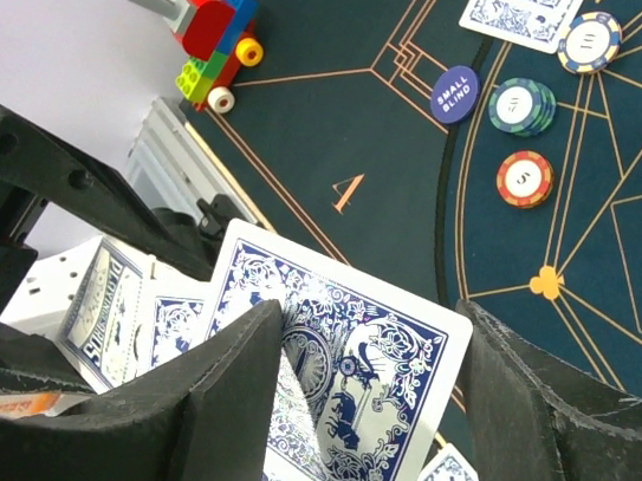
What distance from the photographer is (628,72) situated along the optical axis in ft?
1.082

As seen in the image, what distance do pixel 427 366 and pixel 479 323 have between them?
0.057 feet

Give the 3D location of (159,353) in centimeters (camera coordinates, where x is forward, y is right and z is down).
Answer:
(19.1, -5.8, 4.1)

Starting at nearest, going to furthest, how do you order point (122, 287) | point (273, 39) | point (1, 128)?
1. point (1, 128)
2. point (122, 287)
3. point (273, 39)

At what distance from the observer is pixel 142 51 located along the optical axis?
653mm

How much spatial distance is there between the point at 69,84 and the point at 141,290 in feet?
1.719

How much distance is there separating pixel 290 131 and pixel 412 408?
0.450 metres

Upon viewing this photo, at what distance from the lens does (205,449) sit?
78 millimetres

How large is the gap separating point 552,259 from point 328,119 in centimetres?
25.8

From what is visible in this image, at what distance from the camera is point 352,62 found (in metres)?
0.494

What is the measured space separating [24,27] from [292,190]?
32.9cm

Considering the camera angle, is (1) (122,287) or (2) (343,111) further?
(2) (343,111)

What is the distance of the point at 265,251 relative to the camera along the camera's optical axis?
0.514 feet

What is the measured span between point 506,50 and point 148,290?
326 mm

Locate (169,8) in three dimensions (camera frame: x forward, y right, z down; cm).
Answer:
(51.5, -14.5, -22.4)

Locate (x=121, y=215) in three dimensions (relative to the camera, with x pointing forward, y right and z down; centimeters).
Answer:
(22.9, -8.5, -1.1)

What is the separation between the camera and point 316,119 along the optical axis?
1.709 feet

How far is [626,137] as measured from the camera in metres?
0.328

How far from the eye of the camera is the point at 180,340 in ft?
0.597

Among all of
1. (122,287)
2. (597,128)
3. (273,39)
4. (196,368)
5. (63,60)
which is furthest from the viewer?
(63,60)

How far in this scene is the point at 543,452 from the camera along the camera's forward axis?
7.1cm

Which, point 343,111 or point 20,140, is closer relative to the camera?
point 20,140

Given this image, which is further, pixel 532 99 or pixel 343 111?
pixel 343 111
